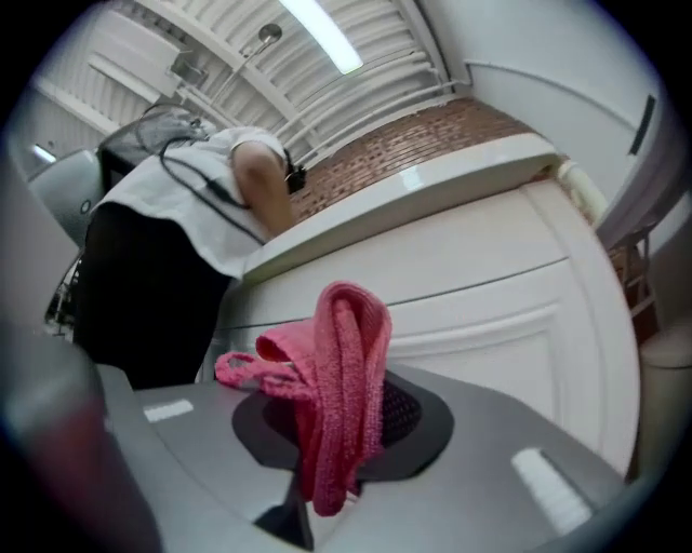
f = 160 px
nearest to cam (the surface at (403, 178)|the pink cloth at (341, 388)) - The pink cloth at (341, 388).
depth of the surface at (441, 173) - 135 mm.
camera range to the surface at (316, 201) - 1261 mm.
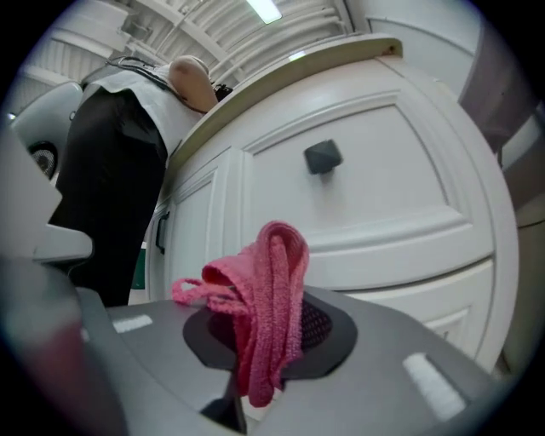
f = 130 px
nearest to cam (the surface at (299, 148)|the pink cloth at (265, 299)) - The pink cloth at (265, 299).
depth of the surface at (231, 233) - 163 mm.
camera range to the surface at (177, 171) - 375 mm.
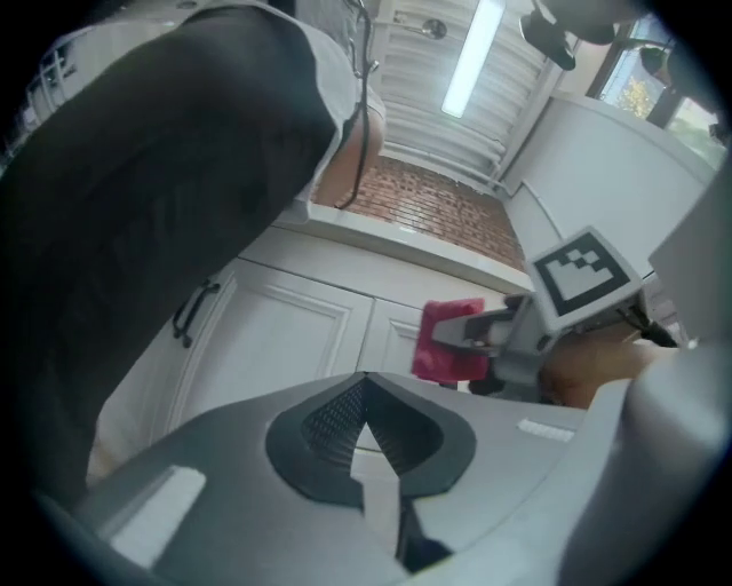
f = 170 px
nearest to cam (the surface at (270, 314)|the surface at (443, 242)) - The surface at (270, 314).
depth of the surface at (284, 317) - 251 mm.
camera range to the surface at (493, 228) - 1241 mm.
